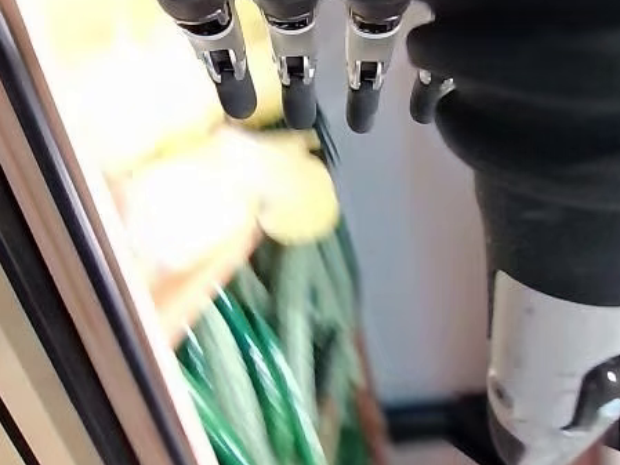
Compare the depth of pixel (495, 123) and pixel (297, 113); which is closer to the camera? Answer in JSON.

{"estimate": "pixel (495, 123)"}

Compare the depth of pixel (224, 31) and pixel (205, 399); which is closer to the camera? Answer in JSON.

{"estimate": "pixel (224, 31)"}

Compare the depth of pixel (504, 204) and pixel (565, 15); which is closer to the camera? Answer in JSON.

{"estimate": "pixel (565, 15)"}

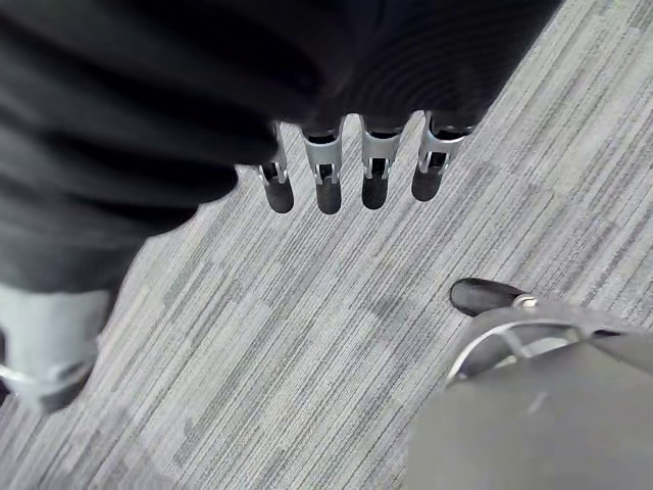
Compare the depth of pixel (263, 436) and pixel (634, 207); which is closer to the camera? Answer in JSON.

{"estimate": "pixel (634, 207)"}

